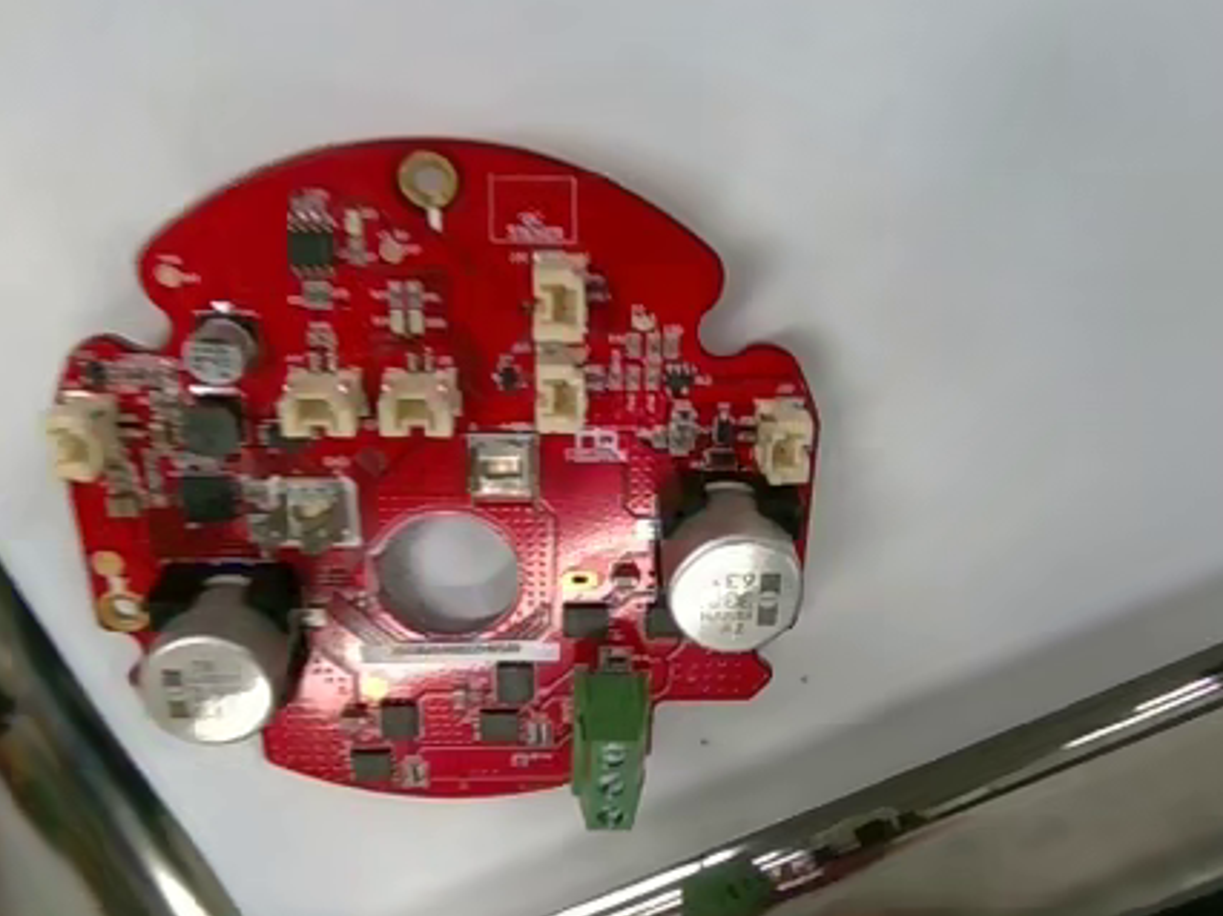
> Where would you grab the metal tray seen at 828,857, its left or right side, to pull it in toward the middle of the image?
left
> Were the metal tray seen at 828,857 exchanged with an item placed at the very middle of the picture, in which direction, right or left, would the metal tray seen at 828,857 be carried?
left
